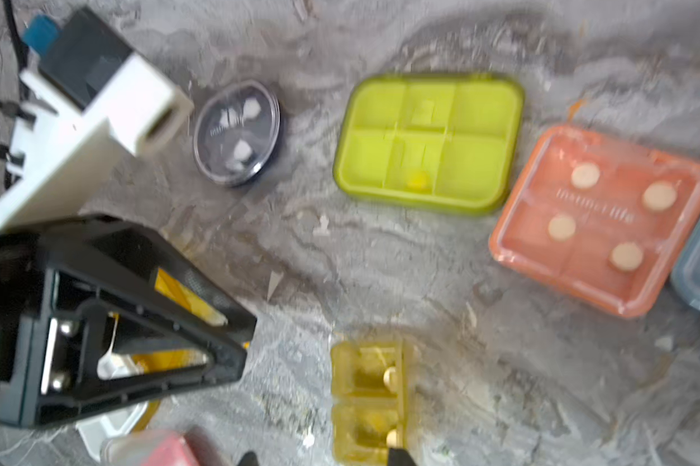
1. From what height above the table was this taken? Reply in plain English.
The camera is at 21.7 cm.
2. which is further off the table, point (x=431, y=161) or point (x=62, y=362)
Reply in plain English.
It's point (x=62, y=362).
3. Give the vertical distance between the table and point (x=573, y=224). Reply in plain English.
It's 1.8 cm up.
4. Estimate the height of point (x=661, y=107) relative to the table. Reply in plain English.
It's 0.0 cm up.
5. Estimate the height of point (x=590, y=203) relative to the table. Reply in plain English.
Its height is 1.7 cm.
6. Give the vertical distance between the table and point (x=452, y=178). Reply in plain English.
Its height is 2.0 cm.
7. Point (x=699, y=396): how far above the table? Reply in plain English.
It's 0.0 cm up.
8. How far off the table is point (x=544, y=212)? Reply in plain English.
It's 1.7 cm up.
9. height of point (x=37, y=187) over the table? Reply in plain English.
Its height is 13.9 cm.
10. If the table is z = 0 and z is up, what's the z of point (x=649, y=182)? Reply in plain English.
It's 1.8 cm up.
